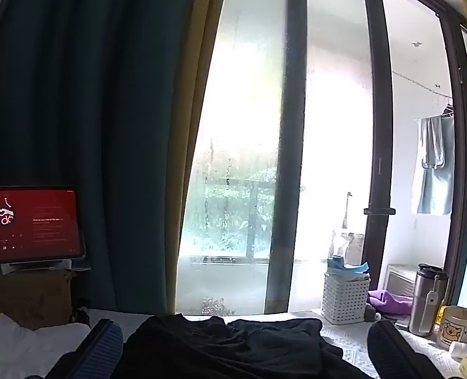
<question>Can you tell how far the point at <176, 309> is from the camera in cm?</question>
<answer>72.5 cm.</answer>
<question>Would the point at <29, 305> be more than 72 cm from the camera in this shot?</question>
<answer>No.</answer>
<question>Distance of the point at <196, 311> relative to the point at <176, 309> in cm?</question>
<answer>5.6 cm.</answer>
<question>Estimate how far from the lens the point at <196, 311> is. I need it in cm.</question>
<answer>74.2 cm.</answer>
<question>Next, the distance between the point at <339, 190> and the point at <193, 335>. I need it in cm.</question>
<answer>58.2 cm.</answer>
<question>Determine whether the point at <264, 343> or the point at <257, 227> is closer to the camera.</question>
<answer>The point at <264, 343>.</answer>
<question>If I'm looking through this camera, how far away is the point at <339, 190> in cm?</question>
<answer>82.7 cm.</answer>
